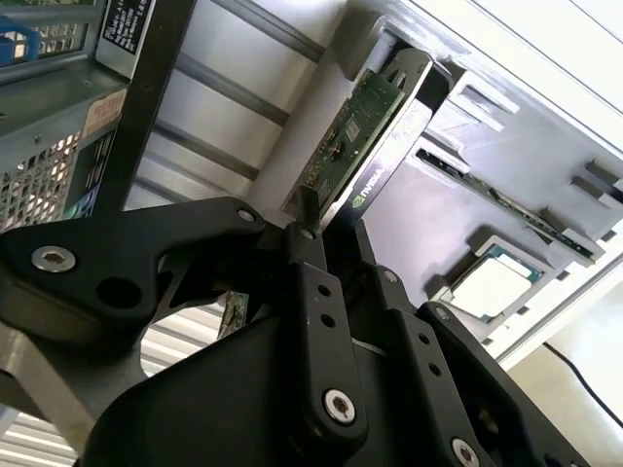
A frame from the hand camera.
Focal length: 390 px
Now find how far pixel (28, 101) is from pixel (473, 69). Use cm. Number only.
20.0
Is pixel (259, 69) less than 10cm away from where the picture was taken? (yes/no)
no
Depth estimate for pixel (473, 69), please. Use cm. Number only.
20.2
